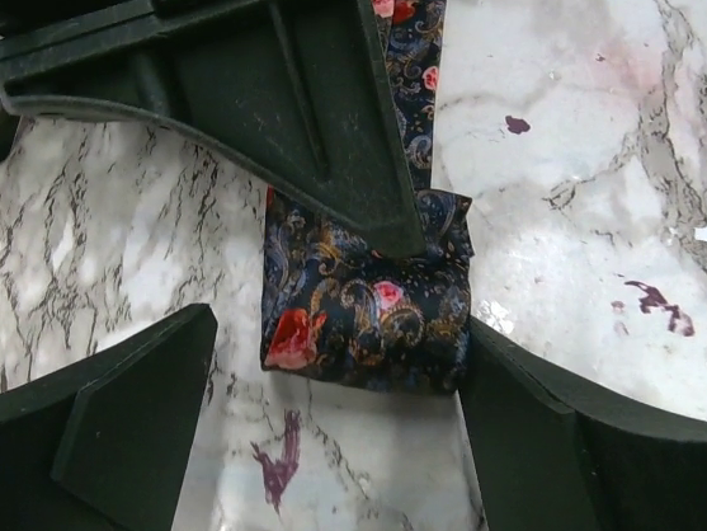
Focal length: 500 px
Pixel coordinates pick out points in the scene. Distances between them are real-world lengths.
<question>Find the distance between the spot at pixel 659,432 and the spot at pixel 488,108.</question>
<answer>Roughly 0.155m.</answer>
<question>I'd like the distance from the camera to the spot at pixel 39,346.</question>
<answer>Roughly 0.162m.</answer>
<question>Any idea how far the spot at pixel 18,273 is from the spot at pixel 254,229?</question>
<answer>Roughly 0.084m.</answer>
